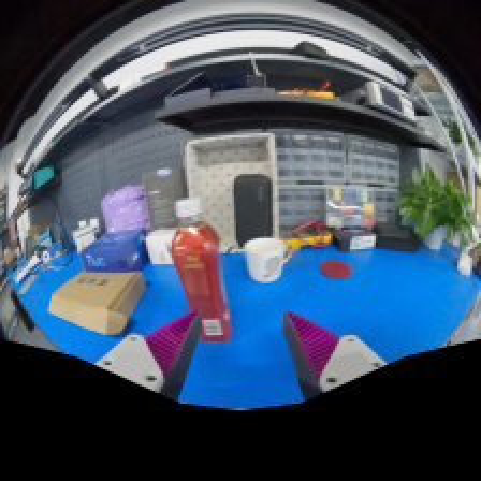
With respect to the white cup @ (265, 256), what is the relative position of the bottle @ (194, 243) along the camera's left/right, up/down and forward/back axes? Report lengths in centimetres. left 9.8, up 3.0, back 18.2
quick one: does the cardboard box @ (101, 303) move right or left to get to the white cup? right
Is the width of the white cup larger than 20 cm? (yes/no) no
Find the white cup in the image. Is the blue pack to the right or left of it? left
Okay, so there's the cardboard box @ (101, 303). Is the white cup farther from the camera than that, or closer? farther
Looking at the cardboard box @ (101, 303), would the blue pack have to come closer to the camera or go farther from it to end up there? closer
